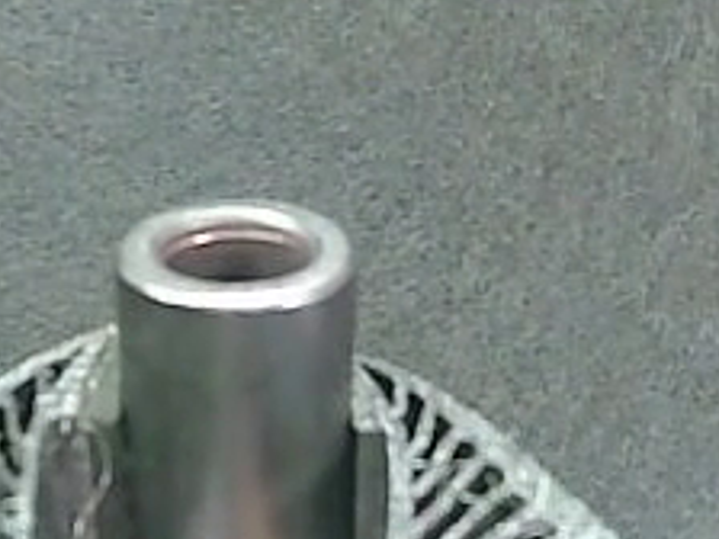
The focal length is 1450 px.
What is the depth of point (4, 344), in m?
0.237
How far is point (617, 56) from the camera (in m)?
0.288
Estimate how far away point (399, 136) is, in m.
0.269
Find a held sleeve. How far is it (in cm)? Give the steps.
Location: (235, 360)
Endpoints: (123, 445), (348, 445)
Span in the image = 348 - 123 = 225 px
Physical span ≈ 1.9 cm
Depth = focal length · physical span / span in the image = 1450 · 1.9 / 225 = 12.2 cm
